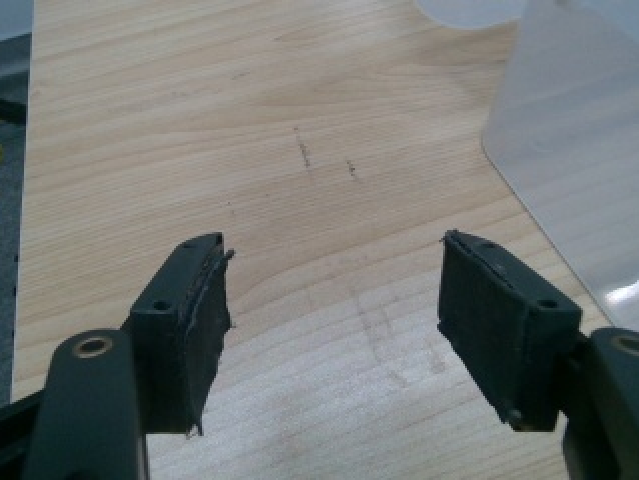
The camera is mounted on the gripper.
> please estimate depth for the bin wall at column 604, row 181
0.157 meters
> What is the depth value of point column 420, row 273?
0.190 meters
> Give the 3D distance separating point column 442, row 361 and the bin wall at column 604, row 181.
0.086 meters
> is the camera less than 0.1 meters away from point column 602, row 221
No
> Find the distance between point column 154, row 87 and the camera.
0.259 meters
